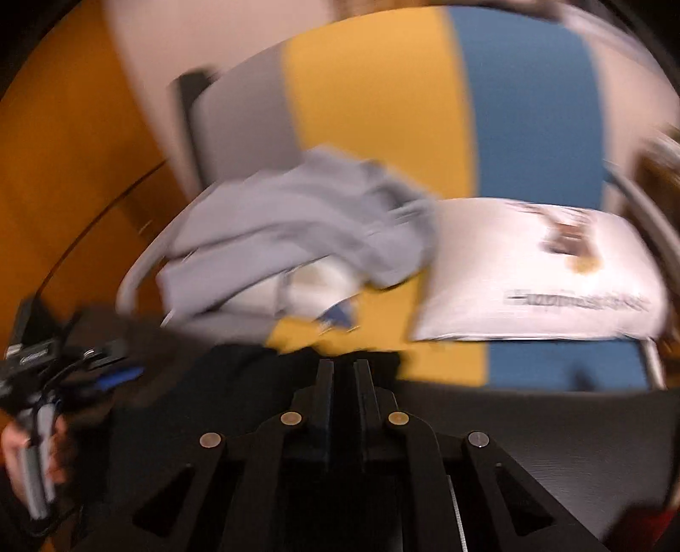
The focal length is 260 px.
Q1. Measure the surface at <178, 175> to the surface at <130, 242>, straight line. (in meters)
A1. The distance is about 0.443 m.

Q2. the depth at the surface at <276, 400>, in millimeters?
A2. Close to 184 mm.

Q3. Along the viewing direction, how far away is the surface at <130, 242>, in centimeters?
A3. The depth is 85.3 cm.

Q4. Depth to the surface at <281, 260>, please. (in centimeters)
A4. Approximately 44.6 cm.

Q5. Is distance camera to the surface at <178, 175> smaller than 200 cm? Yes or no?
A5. yes

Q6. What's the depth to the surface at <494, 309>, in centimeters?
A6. Close to 30.0 cm.

